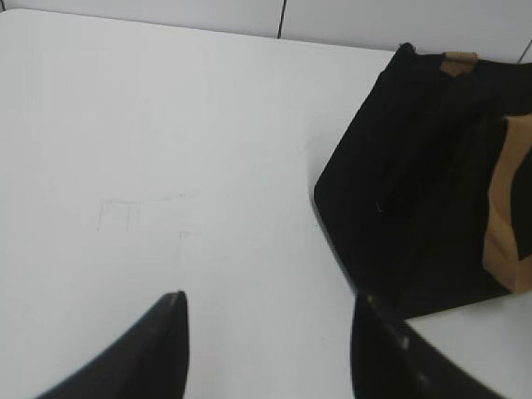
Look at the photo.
Prompt: lateral offset of the bag seen at <420, 198> from the gripper fingers (inches)?
Response: 4.4 inches to the right, roughly.

Prompt: Measured only along the gripper's pointing direction, how far away from the fingertips is the bag seen at <420, 198> (inches)?
Response: Approximately 8.6 inches.

